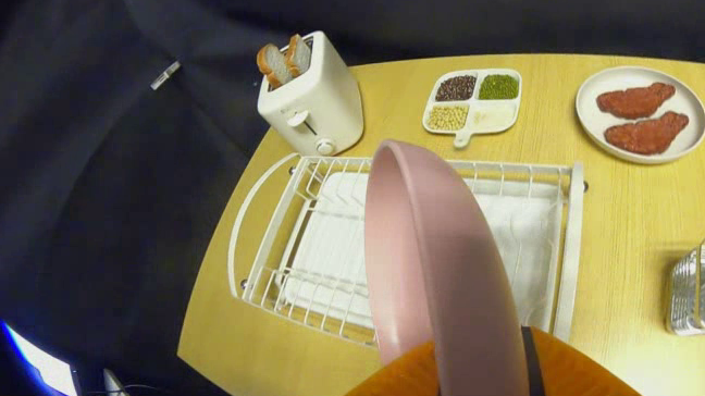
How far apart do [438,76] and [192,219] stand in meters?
0.789

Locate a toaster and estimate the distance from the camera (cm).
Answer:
[312,96], 50.1 cm

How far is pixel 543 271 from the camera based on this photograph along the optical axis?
1.133 ft

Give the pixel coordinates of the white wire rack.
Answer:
[302, 243]

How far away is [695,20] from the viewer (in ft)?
1.119

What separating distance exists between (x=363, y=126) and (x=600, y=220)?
438 millimetres

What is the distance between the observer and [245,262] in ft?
1.956

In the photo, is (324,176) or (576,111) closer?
(576,111)

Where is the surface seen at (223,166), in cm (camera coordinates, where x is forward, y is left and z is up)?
(102.5, 39.8, 9.8)

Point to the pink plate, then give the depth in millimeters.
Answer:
(433, 264), 92 millimeters

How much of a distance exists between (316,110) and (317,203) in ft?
0.531

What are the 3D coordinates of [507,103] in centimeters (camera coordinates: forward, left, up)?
(50.1, -23.4, 17.2)

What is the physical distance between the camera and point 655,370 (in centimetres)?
22.7

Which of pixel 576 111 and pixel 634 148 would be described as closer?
pixel 634 148

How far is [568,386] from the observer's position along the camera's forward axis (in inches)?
3.07

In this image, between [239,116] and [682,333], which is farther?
[239,116]

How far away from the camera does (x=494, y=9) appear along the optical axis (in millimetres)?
542

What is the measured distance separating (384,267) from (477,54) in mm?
612

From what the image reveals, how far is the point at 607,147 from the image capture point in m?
0.364

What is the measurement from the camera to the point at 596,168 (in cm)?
38.4
